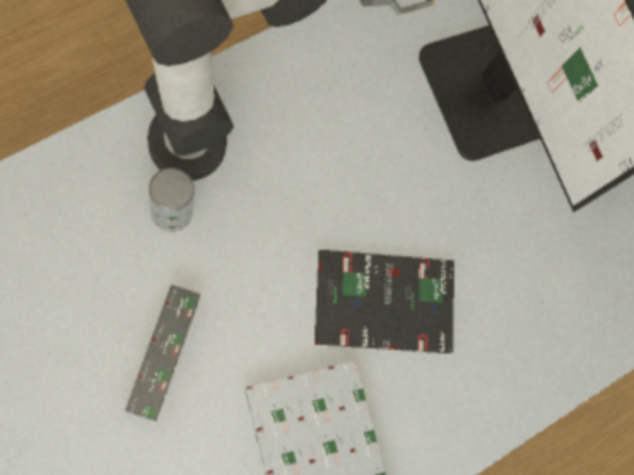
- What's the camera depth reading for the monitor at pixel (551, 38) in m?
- Seen from the camera, the monitor at pixel (551, 38) lies at a depth of 1.26 metres.
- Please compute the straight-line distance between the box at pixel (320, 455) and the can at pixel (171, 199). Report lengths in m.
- The vector from the box at pixel (320, 455) to the can at pixel (171, 199) has a length of 0.43 metres.
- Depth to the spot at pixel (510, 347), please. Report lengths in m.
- Measured from the camera, the spot at pixel (510, 347) is 1.40 metres away.
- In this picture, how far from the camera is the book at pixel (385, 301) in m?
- The distance between the lens and the book at pixel (385, 301) is 1.38 metres.
